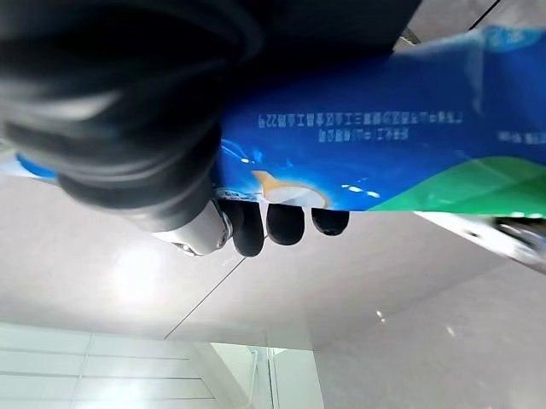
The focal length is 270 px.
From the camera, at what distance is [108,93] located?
4.9cm

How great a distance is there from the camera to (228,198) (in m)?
0.099

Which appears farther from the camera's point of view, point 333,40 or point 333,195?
point 333,195

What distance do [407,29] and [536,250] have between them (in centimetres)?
46.6

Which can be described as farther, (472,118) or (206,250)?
(206,250)

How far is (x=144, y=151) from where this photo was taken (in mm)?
60

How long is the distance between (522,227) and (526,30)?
0.292ft

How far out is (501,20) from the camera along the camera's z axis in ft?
1.601

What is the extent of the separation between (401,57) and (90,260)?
3.378 feet

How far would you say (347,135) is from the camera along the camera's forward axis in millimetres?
70

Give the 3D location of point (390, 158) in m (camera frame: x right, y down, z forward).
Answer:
(0.035, -0.015, 0.072)

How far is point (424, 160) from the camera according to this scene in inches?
2.76

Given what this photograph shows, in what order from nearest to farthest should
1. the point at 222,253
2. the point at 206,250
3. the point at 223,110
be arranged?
the point at 223,110 → the point at 206,250 → the point at 222,253

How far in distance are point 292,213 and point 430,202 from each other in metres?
0.062

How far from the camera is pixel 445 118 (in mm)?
63

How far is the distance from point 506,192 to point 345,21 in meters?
0.058

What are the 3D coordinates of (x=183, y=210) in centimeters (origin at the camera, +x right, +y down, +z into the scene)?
(-2.2, -0.1, 8.0)

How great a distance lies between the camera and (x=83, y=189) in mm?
67

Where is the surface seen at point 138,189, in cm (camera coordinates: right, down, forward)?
(-3.0, -0.7, 6.8)

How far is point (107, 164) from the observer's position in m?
0.061

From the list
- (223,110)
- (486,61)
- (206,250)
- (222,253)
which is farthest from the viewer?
(222,253)

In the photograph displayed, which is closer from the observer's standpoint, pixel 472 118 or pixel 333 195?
pixel 472 118
